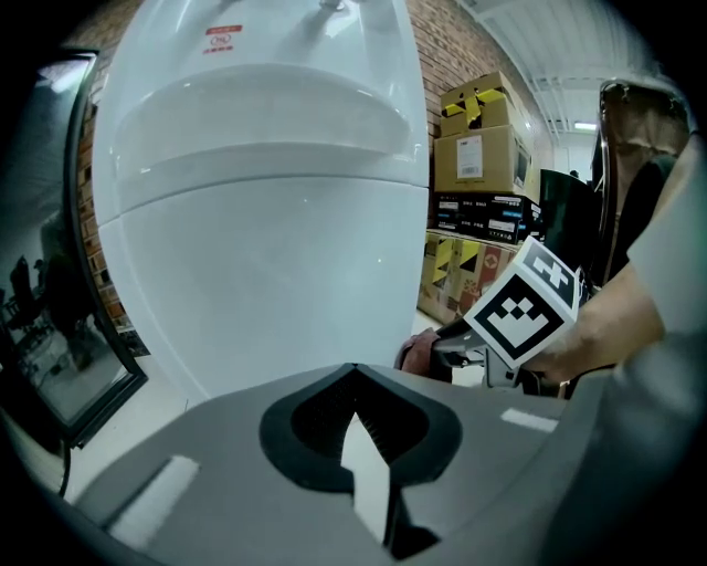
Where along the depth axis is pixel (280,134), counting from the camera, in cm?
7.7 centimetres.

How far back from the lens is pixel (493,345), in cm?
10.7 centimetres.

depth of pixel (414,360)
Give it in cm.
20.3 centimetres.

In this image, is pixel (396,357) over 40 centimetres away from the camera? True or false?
False.

